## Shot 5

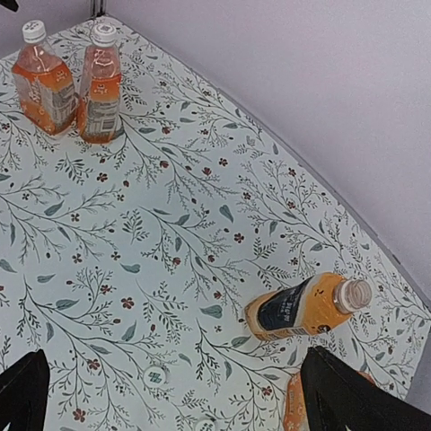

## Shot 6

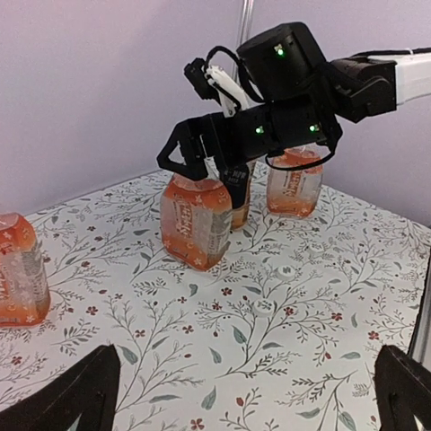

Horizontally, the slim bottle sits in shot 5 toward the right.
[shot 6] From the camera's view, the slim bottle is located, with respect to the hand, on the left.
